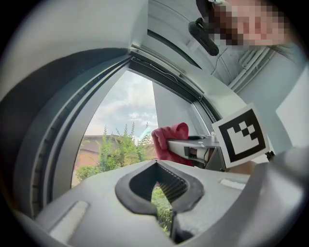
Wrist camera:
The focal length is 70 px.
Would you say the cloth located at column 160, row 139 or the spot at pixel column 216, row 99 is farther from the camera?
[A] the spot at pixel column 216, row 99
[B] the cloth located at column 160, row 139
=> A
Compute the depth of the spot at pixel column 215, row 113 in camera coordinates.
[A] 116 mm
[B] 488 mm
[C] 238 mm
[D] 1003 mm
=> B
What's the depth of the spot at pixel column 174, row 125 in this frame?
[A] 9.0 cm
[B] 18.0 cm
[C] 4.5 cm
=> B
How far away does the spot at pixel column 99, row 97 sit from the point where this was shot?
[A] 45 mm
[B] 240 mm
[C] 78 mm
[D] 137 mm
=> D
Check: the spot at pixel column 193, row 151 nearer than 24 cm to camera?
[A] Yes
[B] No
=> A
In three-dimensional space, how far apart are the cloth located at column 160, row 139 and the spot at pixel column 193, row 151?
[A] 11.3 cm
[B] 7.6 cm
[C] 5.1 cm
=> B
